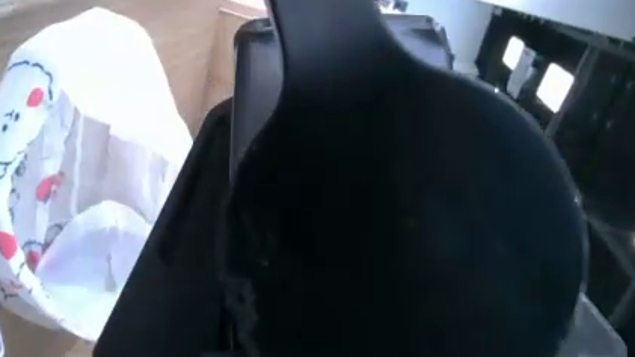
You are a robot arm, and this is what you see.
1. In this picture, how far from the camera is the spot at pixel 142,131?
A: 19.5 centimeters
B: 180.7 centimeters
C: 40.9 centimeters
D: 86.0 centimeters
C
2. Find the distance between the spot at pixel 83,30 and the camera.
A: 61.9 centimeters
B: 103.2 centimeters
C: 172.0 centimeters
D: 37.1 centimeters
D
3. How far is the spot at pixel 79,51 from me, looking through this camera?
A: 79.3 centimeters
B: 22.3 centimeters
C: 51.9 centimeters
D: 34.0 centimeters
D
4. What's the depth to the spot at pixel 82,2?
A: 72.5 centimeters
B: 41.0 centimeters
B
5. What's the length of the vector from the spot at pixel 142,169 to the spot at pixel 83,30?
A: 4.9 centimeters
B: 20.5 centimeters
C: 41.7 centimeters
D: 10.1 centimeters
B
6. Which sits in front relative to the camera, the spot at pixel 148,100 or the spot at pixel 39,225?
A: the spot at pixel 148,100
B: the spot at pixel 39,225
A
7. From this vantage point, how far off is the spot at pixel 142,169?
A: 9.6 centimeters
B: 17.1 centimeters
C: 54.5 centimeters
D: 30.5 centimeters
C
